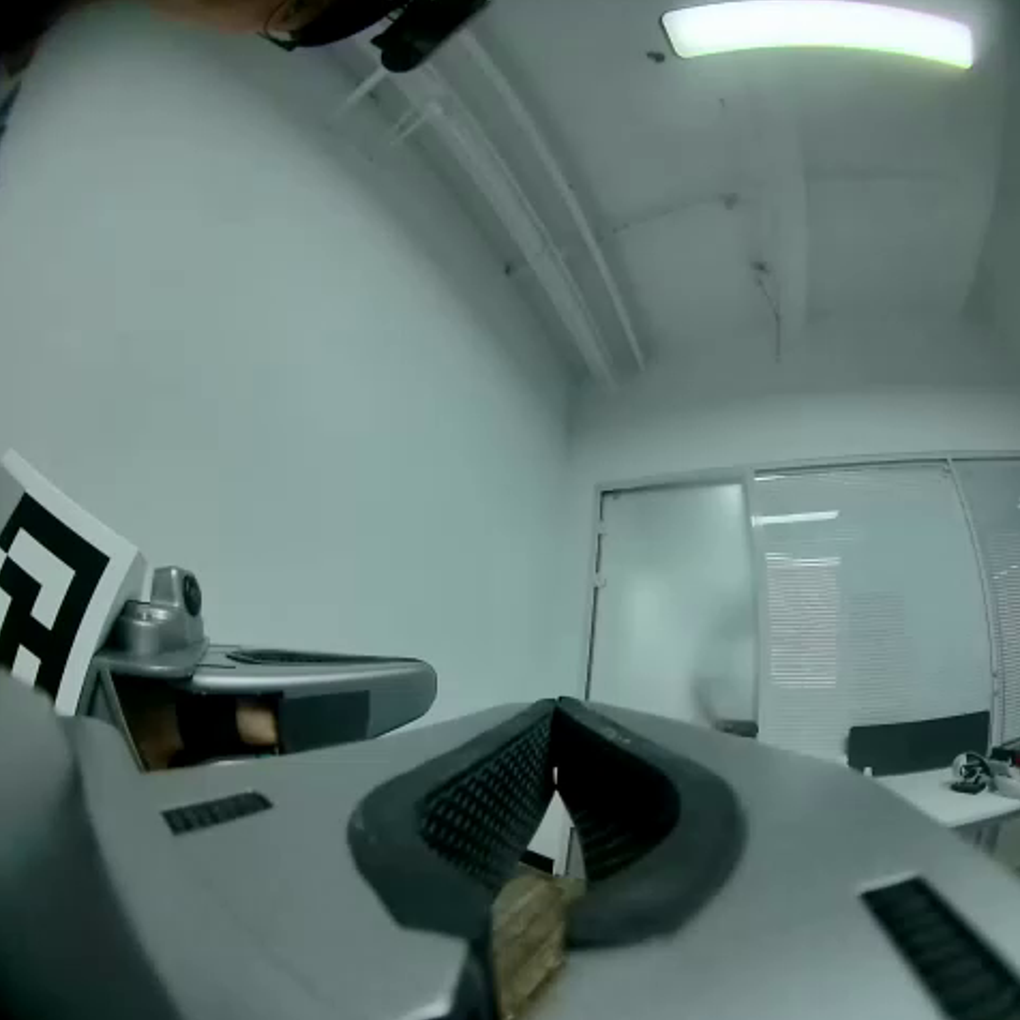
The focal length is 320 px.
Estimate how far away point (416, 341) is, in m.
1.143
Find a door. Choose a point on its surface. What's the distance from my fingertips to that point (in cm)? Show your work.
Where the fingertips would meet: pixel (540, 691), depth: about 10.7 cm
Door: pixel (673, 609), depth: about 170.2 cm
Forward = object depth - fingertip depth = 170.2 - 10.7 = 159.5 cm
Right of the fingertips: about 63.2 cm
Down from the fingertips: about 33.5 cm
Total distance = sqrt(forward^2 + right^2 + down^2) = sqrt(159.5^2 + 63.2^2 + 33.5^2) = 174.8 cm
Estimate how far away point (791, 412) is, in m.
1.704
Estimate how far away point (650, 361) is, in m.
2.332
